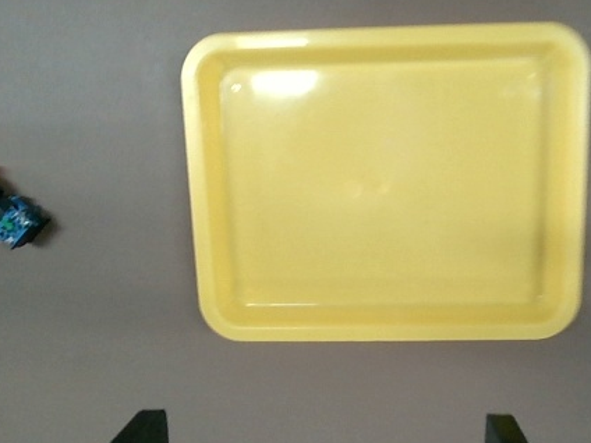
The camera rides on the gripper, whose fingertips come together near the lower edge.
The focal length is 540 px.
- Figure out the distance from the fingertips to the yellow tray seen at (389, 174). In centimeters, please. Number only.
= 33.5
